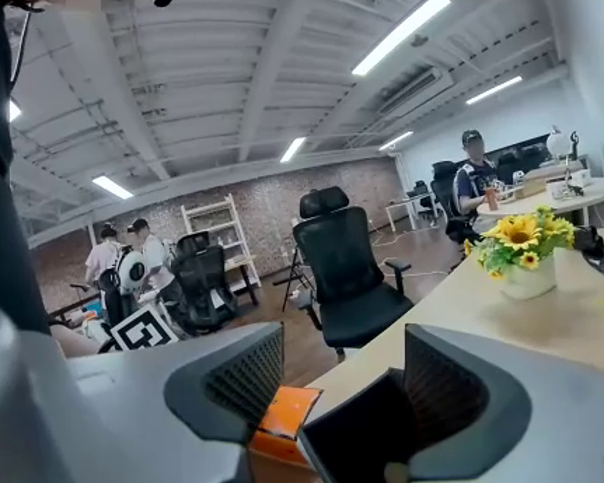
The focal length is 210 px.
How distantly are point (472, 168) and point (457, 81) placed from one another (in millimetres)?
3057

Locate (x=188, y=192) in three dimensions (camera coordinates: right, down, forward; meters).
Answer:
(-2.454, -0.996, 4.358)

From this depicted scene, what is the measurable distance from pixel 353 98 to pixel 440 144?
104.44 inches

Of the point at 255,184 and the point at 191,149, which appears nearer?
the point at 191,149

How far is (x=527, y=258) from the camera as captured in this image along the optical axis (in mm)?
239

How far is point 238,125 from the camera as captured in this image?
11.140ft

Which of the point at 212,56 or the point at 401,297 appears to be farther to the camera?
the point at 212,56

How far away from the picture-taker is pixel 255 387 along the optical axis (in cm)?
7.7

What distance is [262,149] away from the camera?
15.105 feet

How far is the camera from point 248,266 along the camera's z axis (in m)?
4.596

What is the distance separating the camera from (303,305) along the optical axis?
1.119m

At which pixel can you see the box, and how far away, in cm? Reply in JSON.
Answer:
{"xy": [280, 415], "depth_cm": 22.8}

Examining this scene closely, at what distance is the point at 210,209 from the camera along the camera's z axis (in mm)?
4482

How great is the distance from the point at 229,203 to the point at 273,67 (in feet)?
9.931

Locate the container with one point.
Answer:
(360, 441)

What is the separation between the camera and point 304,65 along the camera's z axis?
2330 millimetres

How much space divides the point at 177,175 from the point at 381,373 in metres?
5.231

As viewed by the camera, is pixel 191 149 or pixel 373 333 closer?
pixel 373 333

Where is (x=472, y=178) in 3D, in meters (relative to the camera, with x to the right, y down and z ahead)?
(1.458, -0.535, 1.397)
